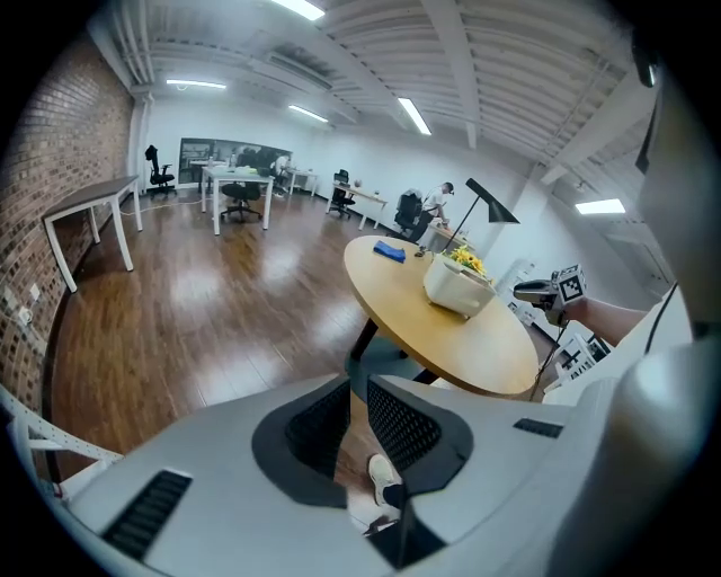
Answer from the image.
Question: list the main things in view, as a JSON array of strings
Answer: ["round wooden table", "black desk lamp", "white planter with yellow flowers", "blue cloth-like item", "desks", "office chairs", "people", "brick wall", "ceiling lights", "gripper"]

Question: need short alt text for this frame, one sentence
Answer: Fisheye view past a gripper's jaws of an office with a wood floor, a brick wall and a round table holding a lamp and yellow flowers.

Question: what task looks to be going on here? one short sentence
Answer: Someone seems to be using a hand-held gripper to handle or tidy items on a round table, though the exact task isn't clear.

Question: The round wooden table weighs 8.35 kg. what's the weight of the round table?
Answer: The round table weighs 8.35 kg.

Question: please estimate depth for pixel column 281, row 272
Answer: approximately 1.54 m

Question: What's the distance to the box @ column 456, row 287 from the camera position?
Answer: approximately 0.44 m

